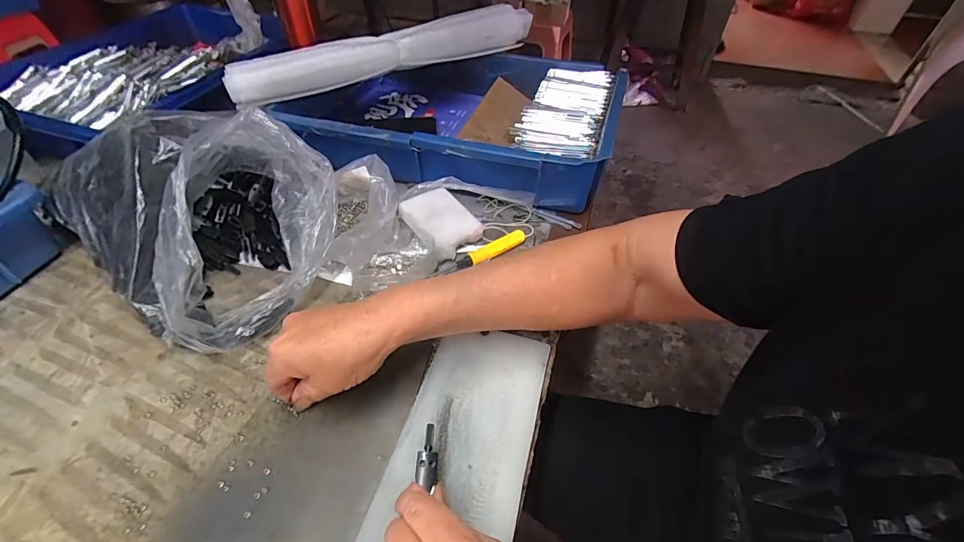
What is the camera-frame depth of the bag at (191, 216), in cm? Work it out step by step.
Edges: (50, 208), (338, 208)
Actual size across the view ≈ 28.4 cm
Apparent size = 338 - 50 = 288 px
Focal length ≈ 410 px
Depth = focal length × actual size / apparent size = 410 × 28.4 / 288 = 40.4 cm
